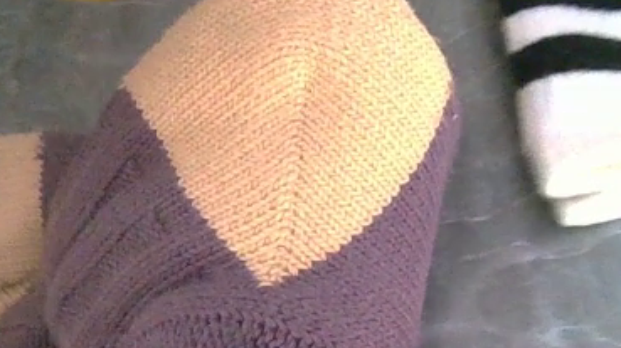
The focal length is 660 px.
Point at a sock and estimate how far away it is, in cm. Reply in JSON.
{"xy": [241, 226], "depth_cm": 9.3}
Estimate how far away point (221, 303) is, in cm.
9.0
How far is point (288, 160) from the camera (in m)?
0.093
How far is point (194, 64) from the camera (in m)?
0.097
